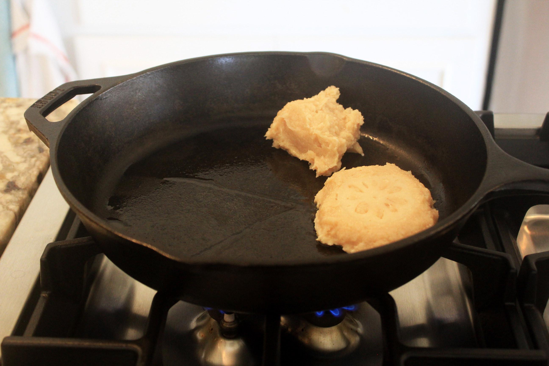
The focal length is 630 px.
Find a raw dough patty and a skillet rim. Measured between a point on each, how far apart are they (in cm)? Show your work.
Raw dough patty: at (372, 207), depth ≈ 48.7 cm
Skillet rim: at (316, 262), depth ≈ 36.2 cm
Gap in the image plane ≈ 5.7 cm
Depth gap = 48.7 − 36.2 = 12.5 cm
Total distance = √(gap in the image plane² + depth gap²) = √(5.7² + 12.5²) = 13.7 cm
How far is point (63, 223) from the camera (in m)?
0.52
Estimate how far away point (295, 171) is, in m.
0.58
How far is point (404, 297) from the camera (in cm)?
47.7
